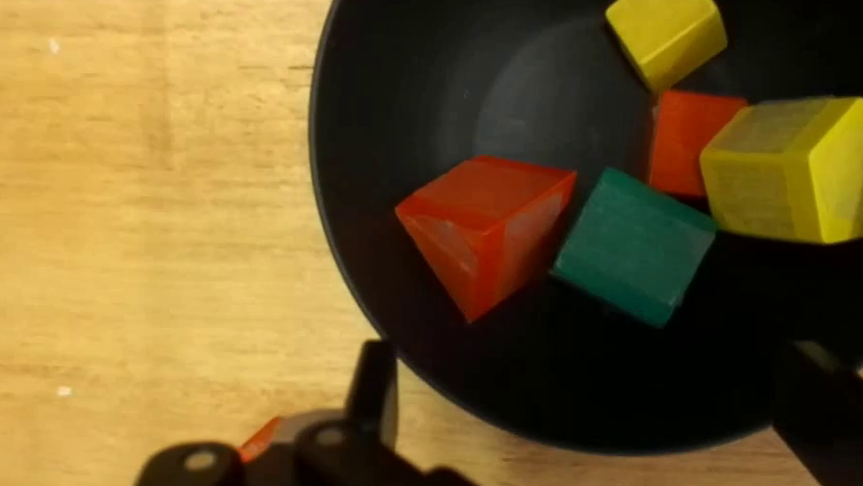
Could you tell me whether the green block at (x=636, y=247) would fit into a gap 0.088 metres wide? Yes.
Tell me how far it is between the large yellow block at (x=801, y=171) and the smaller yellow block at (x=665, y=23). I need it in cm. 6.8
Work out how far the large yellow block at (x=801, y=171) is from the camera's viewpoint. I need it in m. 0.183
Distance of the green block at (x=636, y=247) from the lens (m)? 0.221
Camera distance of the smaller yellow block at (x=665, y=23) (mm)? 217
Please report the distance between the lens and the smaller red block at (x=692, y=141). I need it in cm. 22.7
